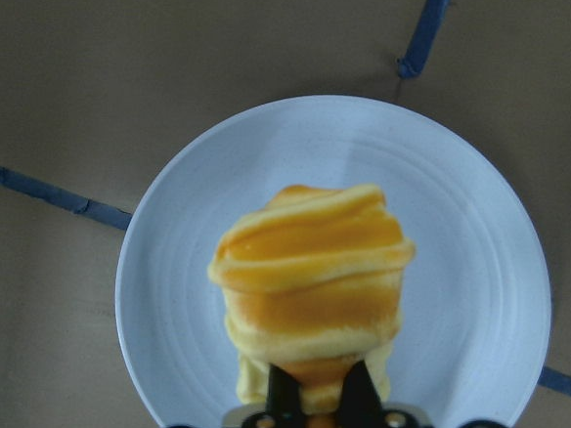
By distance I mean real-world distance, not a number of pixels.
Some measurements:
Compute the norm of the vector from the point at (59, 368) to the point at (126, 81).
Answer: about 16.6 centimetres
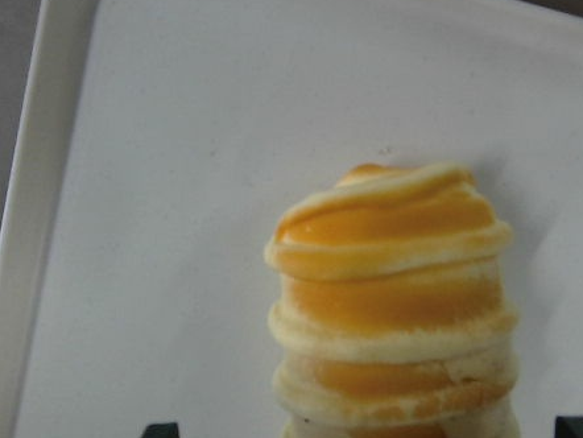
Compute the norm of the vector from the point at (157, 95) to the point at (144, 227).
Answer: about 4.1 centimetres
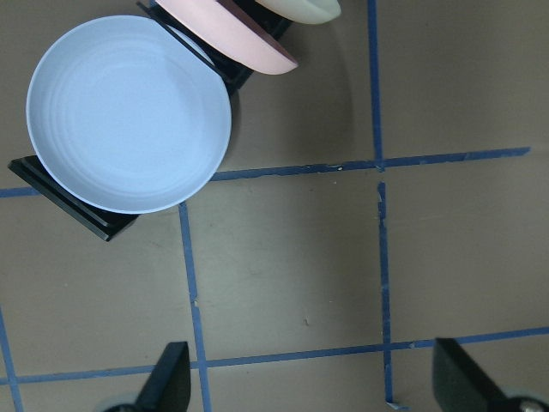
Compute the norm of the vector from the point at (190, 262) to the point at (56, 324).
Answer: about 18.5 centimetres
